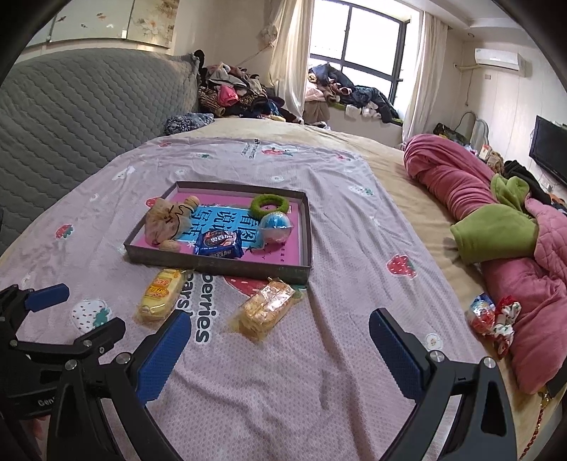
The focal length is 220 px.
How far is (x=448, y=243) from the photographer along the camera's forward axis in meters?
0.461

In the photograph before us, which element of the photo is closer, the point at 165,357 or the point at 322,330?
the point at 165,357

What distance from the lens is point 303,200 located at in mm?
464

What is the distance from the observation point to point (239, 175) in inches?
21.67

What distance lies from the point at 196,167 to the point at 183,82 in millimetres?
1155

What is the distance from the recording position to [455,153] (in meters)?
0.592

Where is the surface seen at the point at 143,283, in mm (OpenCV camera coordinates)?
(-206, 52, 275)

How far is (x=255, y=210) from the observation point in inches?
16.35

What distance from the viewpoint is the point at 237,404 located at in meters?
0.166

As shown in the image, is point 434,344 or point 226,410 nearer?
point 226,410

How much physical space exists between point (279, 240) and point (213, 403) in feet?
0.830

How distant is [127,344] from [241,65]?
110.08 inches

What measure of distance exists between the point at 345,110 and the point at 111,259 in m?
2.878

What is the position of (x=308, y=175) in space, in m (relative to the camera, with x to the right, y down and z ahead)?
(0.078, -0.208, 0.594)

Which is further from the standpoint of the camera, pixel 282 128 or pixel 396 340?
pixel 282 128

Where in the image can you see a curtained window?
(369, 46)

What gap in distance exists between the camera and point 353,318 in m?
0.264

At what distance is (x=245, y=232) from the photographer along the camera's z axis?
1.272 ft
